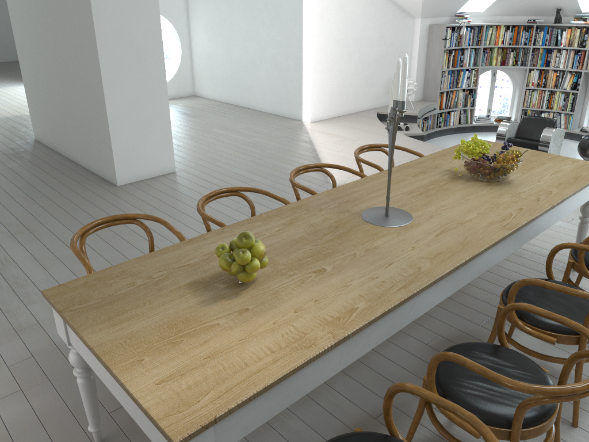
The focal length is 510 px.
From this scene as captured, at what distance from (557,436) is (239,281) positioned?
142 centimetres

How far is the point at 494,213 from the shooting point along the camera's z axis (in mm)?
2700

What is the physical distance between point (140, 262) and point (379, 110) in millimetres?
7291

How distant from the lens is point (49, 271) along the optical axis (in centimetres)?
375

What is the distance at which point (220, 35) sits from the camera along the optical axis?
9202 millimetres

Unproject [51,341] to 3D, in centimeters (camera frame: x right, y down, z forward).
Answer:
(-143, 80, 299)

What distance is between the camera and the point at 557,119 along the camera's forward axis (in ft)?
32.0

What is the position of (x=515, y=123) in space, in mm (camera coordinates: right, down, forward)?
(3608, -1341, 8317)

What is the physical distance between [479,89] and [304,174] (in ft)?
75.3

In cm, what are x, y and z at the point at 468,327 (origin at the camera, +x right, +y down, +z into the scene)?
(106, 74, 310)

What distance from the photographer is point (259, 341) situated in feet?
5.61

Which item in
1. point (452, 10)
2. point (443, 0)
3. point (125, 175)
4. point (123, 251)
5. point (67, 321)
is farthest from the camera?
point (452, 10)

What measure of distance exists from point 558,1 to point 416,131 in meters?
3.73

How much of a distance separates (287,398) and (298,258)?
70cm

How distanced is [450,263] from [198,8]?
28.3ft

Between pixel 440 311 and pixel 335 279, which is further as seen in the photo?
pixel 440 311

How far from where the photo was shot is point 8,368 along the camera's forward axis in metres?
2.79

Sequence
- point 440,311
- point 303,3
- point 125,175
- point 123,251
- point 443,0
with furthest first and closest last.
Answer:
point 443,0
point 303,3
point 125,175
point 123,251
point 440,311

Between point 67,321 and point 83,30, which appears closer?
point 67,321

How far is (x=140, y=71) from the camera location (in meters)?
5.25

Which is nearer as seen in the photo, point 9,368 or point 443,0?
point 9,368

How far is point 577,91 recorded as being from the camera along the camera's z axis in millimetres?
9361

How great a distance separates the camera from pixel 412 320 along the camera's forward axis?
212 cm
